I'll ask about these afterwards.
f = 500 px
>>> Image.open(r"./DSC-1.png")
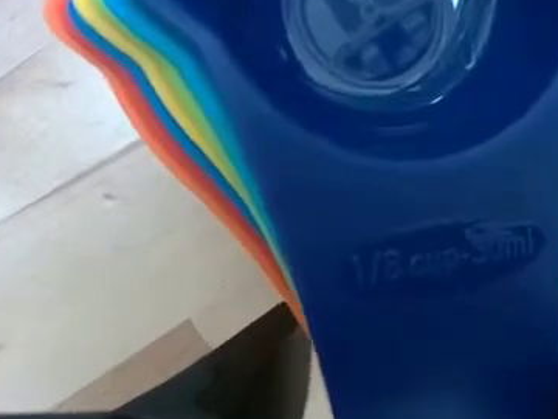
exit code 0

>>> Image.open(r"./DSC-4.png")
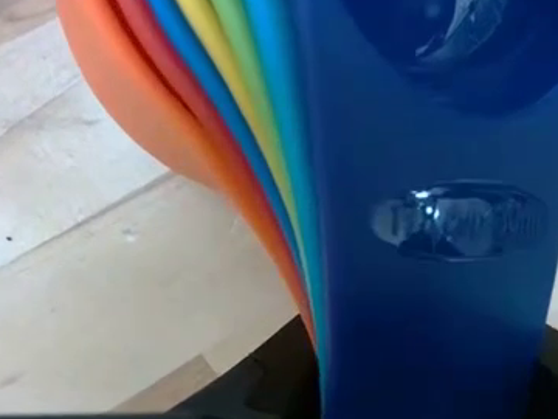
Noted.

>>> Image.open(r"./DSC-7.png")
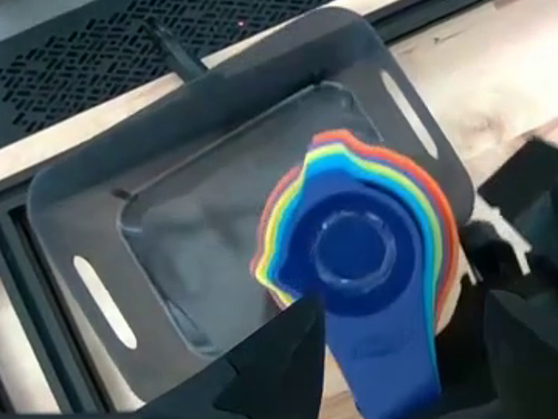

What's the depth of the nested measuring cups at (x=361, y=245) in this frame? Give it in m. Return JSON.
{"result_m": 0.19}
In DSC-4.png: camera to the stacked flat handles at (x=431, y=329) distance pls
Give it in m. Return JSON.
{"result_m": 0.06}
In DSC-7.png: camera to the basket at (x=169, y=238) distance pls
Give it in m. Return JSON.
{"result_m": 0.34}
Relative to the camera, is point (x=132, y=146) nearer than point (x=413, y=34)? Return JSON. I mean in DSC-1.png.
{"result": false}
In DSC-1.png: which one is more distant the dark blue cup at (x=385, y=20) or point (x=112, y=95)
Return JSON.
{"result": "point (x=112, y=95)"}
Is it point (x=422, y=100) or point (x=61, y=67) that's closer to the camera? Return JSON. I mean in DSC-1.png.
{"result": "point (x=422, y=100)"}
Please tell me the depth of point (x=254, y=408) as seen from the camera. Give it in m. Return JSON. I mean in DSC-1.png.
{"result_m": 0.07}
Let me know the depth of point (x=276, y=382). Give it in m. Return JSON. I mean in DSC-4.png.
{"result_m": 0.07}
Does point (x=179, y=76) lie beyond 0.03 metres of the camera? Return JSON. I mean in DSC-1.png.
{"result": true}
